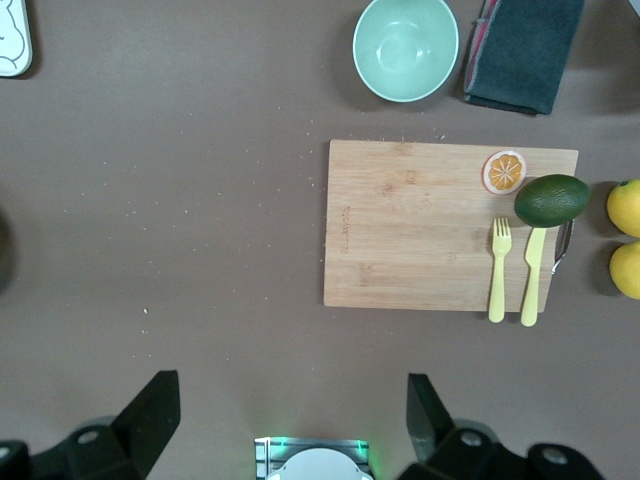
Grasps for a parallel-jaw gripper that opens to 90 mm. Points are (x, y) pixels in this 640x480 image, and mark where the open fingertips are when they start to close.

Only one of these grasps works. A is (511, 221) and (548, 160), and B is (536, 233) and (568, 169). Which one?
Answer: B

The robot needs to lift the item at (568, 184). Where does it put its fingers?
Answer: [[529, 232], [563, 166]]

